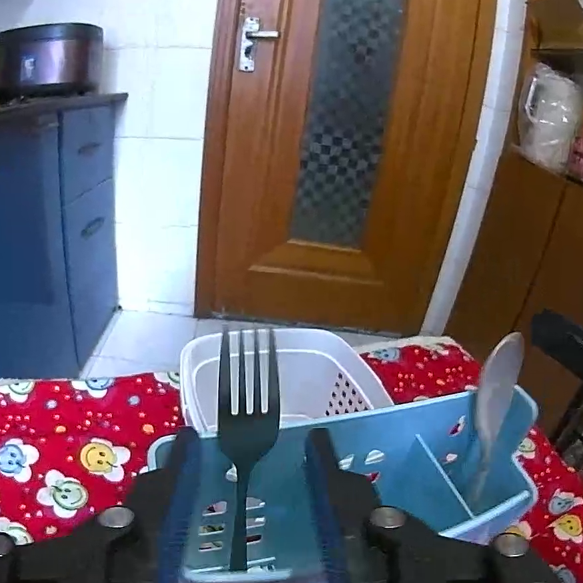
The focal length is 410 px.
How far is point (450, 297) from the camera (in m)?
1.425
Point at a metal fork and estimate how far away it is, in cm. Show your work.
Pixel: (248, 433)
Opposite edges: (221, 448), (270, 448)
Size in the image = 270 - 221 = 49 px
True size ~ 1.9 cm
Distance = focal length * true size / size in the image = 410 * 1.9 / 49 = 15.9 cm
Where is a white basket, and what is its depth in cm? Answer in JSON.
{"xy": [325, 379], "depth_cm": 31.6}
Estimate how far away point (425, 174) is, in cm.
120.8
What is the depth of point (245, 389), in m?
0.154
